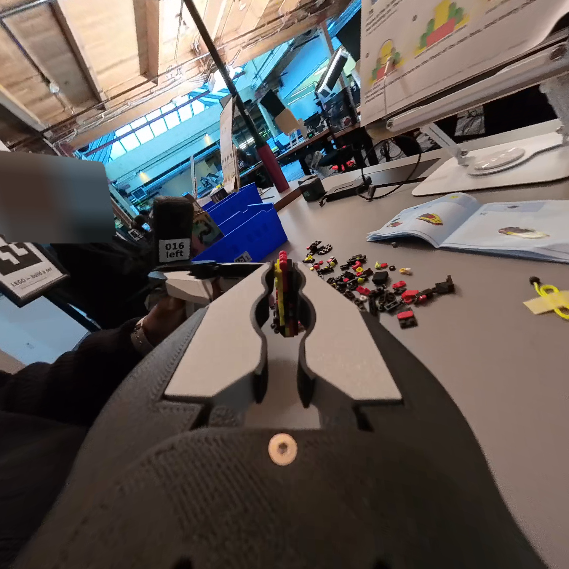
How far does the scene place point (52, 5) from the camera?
285.1cm

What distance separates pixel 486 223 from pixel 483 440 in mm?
261

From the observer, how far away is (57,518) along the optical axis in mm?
44

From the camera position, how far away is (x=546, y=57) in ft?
0.780

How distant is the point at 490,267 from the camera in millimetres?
251

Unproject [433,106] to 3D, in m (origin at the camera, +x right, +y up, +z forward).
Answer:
(0.207, 0.248, 0.333)

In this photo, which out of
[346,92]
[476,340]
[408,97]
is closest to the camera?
[476,340]

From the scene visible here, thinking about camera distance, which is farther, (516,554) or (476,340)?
(476,340)

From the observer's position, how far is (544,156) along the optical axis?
35.2 centimetres

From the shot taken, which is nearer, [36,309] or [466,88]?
[466,88]

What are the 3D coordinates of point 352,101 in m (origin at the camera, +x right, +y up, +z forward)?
(0.535, 1.438, 1.879)

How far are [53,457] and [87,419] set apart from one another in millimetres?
121

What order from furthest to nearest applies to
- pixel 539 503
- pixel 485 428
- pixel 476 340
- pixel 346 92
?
pixel 346 92, pixel 476 340, pixel 485 428, pixel 539 503

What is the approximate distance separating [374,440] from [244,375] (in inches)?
1.43

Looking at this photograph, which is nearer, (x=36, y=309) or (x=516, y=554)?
(x=516, y=554)

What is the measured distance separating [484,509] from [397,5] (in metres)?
0.566

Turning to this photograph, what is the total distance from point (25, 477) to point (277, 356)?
247 millimetres

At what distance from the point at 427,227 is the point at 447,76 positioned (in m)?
0.198

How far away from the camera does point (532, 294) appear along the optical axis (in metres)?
0.207

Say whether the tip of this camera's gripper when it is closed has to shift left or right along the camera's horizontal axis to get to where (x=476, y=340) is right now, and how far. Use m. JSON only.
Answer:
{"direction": "right", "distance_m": 0.163}

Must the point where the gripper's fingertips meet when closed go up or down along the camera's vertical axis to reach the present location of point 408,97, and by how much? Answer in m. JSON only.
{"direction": "up", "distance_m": 0.271}

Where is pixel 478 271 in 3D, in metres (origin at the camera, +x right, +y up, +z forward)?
(0.207, 0.013, 0.255)

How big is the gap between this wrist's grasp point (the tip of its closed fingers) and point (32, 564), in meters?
0.135

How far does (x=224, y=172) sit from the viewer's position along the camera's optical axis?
1460 mm

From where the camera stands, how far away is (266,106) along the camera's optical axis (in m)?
2.667

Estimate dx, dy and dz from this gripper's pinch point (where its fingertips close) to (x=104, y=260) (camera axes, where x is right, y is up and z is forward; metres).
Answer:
(-0.771, 0.088, 0.868)

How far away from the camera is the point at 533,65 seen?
0.808 ft
